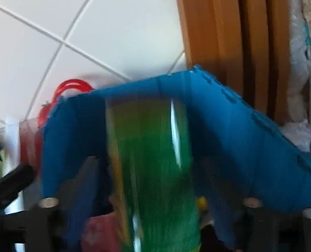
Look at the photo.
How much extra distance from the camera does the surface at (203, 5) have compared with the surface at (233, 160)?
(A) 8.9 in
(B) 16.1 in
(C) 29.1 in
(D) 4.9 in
(A)

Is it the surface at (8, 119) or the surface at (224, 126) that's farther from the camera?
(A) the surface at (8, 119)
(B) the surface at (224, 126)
(A)

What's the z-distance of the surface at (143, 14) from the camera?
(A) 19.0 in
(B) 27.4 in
(B)

